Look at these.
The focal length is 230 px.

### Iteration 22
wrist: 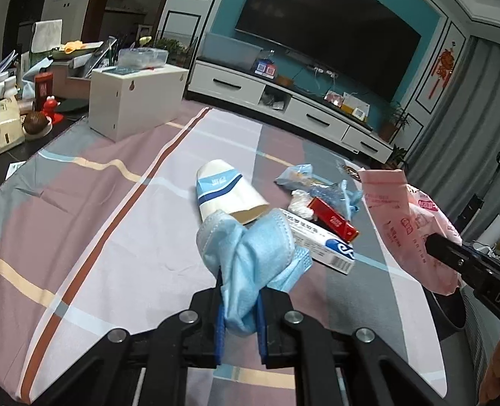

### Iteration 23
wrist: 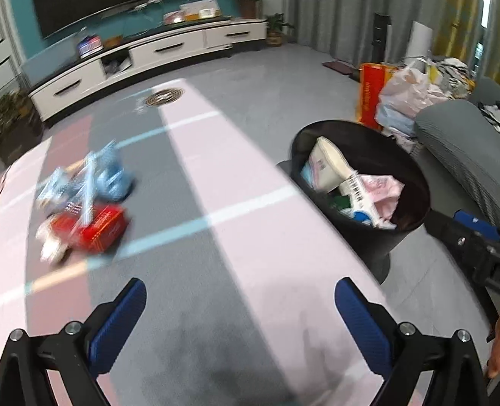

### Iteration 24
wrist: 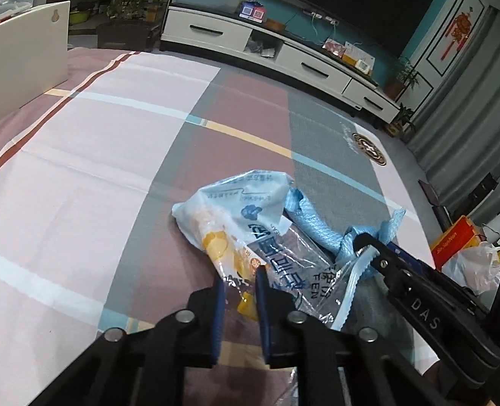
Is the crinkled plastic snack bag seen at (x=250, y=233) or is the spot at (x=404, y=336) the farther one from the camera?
The spot at (x=404, y=336).

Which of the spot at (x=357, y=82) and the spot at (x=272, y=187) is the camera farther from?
The spot at (x=357, y=82).

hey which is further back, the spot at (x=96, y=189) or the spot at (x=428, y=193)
The spot at (x=428, y=193).

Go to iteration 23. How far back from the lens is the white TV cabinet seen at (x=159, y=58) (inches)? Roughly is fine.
58 inches.

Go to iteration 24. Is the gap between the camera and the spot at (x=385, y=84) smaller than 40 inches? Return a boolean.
False

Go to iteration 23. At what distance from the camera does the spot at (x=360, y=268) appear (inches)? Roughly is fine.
9 inches.

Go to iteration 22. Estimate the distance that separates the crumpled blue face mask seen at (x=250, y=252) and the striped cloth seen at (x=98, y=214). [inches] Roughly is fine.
9 inches.

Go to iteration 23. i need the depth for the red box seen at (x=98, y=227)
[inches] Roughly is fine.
8 inches.

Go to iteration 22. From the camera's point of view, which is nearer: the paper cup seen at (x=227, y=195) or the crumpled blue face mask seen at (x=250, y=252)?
The crumpled blue face mask.

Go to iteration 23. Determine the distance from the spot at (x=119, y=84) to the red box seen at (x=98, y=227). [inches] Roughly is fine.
71 inches.

